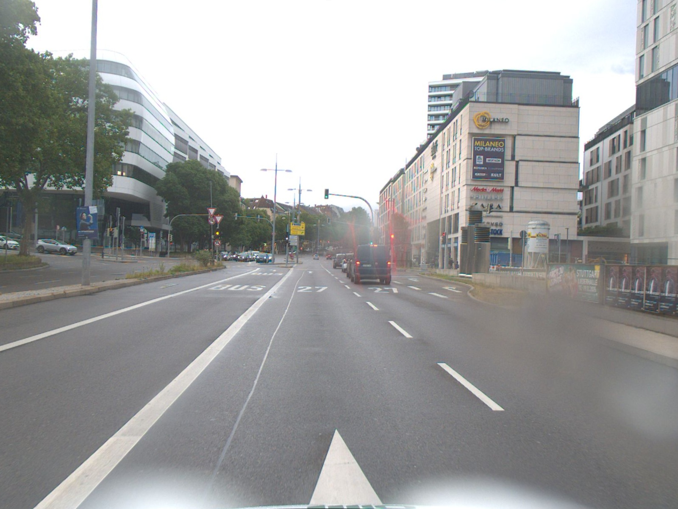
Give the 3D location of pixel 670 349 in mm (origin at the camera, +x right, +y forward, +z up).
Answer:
(5228, 10915, -1431)

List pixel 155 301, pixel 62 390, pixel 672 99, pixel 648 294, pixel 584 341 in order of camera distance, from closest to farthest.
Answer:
1. pixel 62 390
2. pixel 584 341
3. pixel 648 294
4. pixel 155 301
5. pixel 672 99

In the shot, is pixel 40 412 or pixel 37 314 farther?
pixel 37 314

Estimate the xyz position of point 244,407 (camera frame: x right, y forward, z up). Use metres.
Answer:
(-0.97, 7.00, -1.49)

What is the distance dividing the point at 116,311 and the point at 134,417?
1098cm

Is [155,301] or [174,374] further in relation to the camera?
[155,301]

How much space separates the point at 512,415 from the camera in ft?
22.8

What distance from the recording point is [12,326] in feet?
44.9

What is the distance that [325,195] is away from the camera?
233 ft

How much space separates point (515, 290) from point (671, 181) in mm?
46908

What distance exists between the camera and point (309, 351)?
11.0 meters

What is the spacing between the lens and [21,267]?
148 ft

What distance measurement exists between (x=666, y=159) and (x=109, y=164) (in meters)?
53.6

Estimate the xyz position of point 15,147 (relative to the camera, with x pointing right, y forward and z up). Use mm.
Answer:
(-18246, 38271, 5756)

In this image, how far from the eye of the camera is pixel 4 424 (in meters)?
6.20

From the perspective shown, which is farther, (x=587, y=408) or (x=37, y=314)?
(x=37, y=314)

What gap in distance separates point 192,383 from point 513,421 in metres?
3.78

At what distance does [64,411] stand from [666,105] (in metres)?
73.4

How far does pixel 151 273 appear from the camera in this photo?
37.9 metres

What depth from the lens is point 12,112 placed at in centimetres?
3800

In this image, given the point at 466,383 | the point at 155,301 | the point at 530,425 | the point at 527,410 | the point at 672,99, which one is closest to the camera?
the point at 530,425

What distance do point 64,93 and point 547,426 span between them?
53.6m

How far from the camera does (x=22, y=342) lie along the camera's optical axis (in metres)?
11.5
